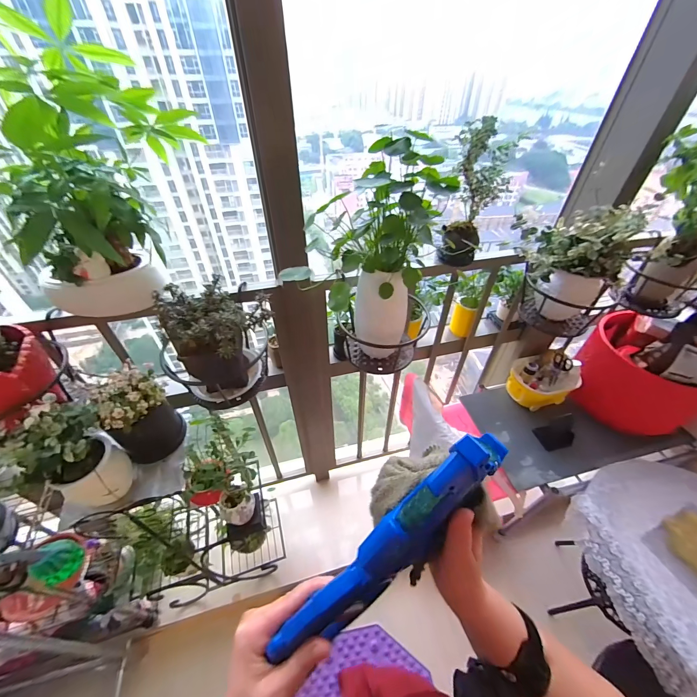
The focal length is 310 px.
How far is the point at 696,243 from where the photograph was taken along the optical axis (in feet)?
2.614

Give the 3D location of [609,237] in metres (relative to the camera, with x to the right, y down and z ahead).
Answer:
(0.570, -0.241, 0.668)

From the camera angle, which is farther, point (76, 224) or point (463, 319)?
point (463, 319)

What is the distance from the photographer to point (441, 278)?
0.885m

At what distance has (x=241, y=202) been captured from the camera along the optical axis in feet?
2.129

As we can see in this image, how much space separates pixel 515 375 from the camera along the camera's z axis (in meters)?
1.148

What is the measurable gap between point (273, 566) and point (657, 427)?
1495mm

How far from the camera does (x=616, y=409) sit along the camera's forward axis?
1.110m

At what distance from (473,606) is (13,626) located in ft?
4.584

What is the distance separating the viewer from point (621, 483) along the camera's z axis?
96.6 cm

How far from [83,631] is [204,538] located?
1.541ft

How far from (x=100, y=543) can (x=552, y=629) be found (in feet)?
5.574

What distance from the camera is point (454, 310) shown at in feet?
3.578

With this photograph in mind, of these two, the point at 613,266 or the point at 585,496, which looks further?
the point at 585,496

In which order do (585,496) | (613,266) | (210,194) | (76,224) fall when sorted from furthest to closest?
(585,496) → (613,266) → (210,194) → (76,224)

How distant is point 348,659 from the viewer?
1.096 m

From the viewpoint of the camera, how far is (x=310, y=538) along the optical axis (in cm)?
162.3

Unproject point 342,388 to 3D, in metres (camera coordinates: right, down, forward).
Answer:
(-0.027, 0.192, 1.468)

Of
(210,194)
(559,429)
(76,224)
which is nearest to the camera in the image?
(76,224)

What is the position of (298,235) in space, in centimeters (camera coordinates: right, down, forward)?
(-11.2, -25.3, 68.4)

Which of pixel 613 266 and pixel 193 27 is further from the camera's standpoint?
pixel 613 266

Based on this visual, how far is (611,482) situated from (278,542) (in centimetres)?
119.3

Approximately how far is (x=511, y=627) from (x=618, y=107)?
112.7 centimetres
